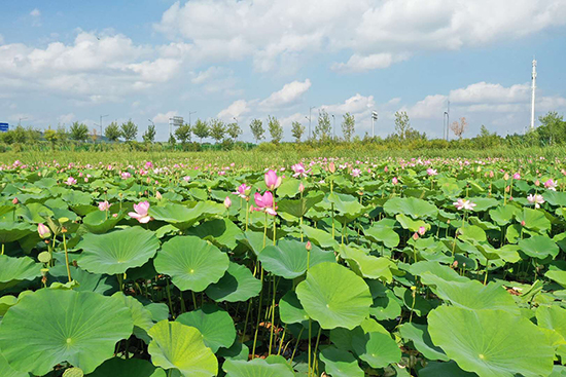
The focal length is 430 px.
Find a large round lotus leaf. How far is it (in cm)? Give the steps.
Pixel: (117, 250)
Edges: (79, 258), (158, 242)
Apparent span = √((158 − 79)² + (258 − 242)²) = 81 px
Physical span ≈ 48.0 cm
Distance = focal length × physical span ÷ apparent span = 430 × 48.0 ÷ 81 = 254.8 cm
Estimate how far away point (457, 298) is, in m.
2.553
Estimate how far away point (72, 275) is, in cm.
253.9
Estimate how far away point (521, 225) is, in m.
3.214
